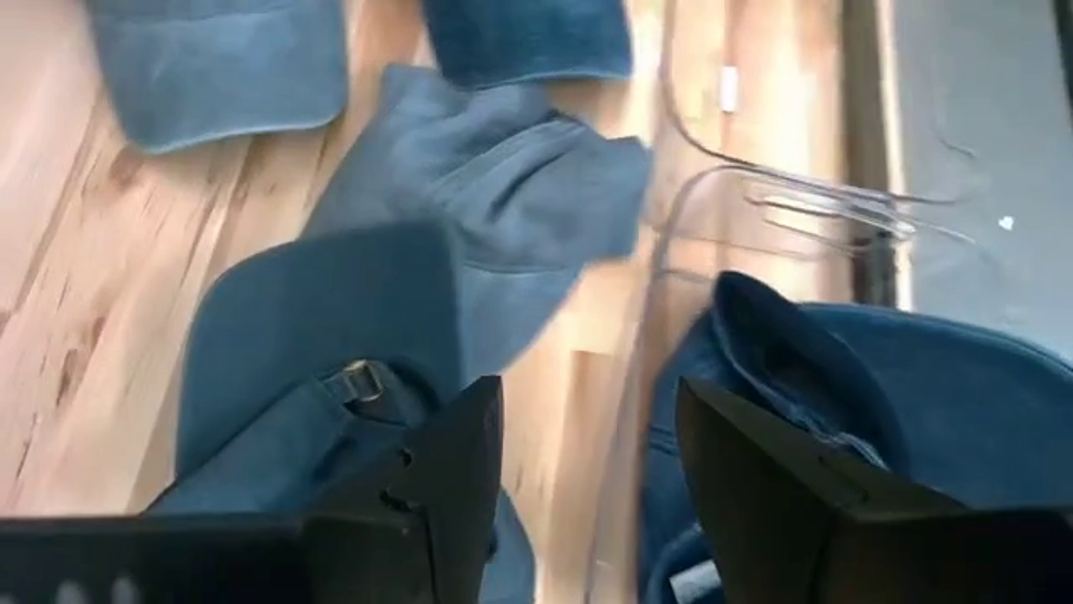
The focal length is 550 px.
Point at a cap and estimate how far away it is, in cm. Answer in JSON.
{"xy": [505, 41], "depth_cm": 34.0}
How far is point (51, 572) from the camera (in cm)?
3.5
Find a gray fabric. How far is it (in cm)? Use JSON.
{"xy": [222, 67], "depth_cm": 30.7}
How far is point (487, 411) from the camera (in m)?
0.085
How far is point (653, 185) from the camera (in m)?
0.368
